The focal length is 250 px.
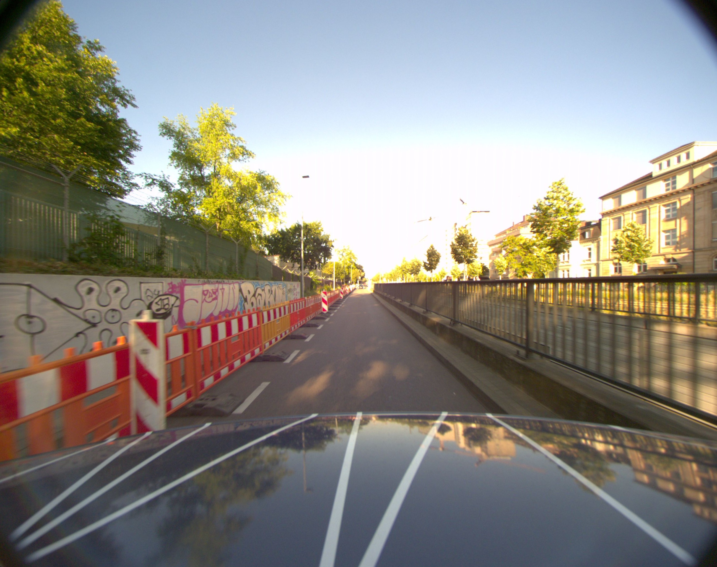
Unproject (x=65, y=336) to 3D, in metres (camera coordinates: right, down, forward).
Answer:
(-4.79, 0.81, 4.09)

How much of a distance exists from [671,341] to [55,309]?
1214 centimetres

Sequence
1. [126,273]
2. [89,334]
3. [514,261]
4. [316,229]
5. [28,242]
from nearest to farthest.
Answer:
[89,334], [28,242], [126,273], [316,229], [514,261]

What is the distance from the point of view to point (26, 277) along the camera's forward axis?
381 centimetres

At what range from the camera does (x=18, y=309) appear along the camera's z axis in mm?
3551

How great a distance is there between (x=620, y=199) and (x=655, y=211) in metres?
6.29

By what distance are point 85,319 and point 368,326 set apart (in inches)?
294

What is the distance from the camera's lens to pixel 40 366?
3805 mm

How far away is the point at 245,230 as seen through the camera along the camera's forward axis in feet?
109

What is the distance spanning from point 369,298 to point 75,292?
23.1 m

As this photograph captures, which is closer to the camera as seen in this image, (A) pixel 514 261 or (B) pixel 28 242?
(B) pixel 28 242

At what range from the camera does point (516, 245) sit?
5773 cm

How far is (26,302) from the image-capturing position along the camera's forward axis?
3.64 meters

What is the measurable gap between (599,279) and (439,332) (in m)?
55.9

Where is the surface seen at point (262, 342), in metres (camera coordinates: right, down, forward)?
(-2.14, 1.23, 5.50)

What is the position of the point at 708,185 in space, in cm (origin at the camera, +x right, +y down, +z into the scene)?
(4209, -1221, 3042)

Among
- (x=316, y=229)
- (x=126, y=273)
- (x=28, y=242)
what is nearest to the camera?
(x=28, y=242)

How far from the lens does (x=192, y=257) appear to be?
9562mm

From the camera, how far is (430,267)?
3069cm

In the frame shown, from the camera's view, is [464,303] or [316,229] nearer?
[464,303]

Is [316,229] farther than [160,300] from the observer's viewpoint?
Yes

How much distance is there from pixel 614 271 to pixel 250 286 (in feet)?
188

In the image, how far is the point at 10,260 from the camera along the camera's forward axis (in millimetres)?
4650
